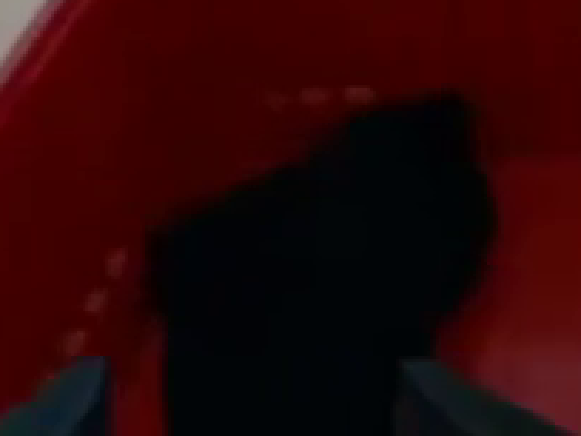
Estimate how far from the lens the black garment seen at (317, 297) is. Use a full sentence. In camera coordinates, the black garment seen at (317, 297) has a depth of 52.6 centimeters.
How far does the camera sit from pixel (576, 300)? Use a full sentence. Relative to the camera, pixel (576, 300) sits at a depth of 51.7 centimeters.
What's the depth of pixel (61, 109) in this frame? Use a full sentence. In this image, the depth of pixel (61, 109) is roughly 50.4 centimeters.
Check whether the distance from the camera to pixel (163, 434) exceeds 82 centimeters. Nope
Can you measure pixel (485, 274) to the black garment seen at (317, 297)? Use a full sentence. A string stretched from pixel (485, 274) to the black garment seen at (317, 297) would measure 9.9 centimeters.
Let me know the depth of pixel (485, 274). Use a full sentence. Pixel (485, 274) appears at a camera distance of 54.7 centimeters.
